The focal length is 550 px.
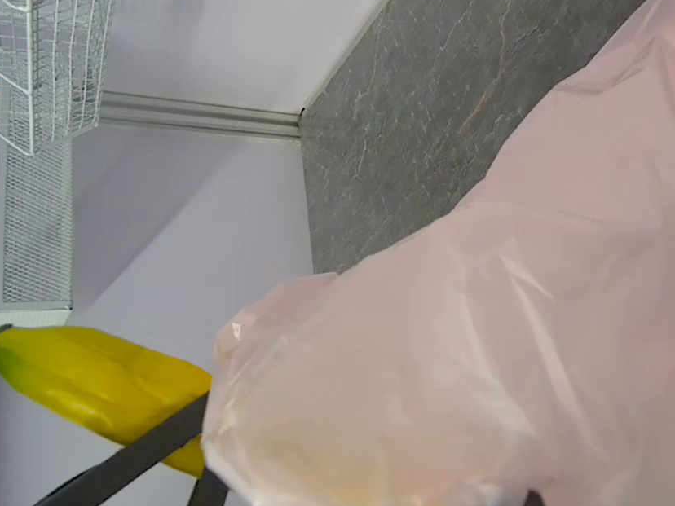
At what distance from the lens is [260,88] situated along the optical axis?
841 mm

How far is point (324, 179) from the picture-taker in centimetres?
75.4

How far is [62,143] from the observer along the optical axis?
73.5cm

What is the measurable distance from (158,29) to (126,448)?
2.053 ft

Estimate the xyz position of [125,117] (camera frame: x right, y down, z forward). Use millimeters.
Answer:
(-267, -174, 850)

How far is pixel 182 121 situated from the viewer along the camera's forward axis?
2.843 ft

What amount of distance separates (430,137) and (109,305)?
485 mm

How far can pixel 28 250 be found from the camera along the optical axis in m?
0.727

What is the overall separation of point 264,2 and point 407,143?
9.93 inches

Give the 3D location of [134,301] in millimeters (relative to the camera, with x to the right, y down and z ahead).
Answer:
(-239, 55, 812)

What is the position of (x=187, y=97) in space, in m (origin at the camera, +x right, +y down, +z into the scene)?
(-0.197, -0.211, 0.872)

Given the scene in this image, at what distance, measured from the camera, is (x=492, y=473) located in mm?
103

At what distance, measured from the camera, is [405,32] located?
1.812ft

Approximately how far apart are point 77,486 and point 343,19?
1.940 feet

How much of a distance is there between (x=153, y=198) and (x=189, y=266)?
0.098m

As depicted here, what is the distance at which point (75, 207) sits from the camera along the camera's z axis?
0.825 metres

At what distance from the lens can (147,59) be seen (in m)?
0.793
